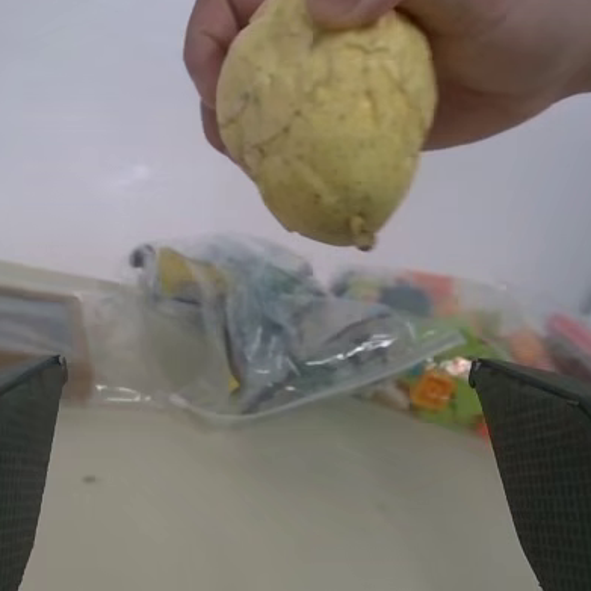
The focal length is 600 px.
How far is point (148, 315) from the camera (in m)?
0.554
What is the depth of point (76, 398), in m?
0.447
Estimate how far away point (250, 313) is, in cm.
49.5
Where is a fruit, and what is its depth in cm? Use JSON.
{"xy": [324, 106], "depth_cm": 15.4}
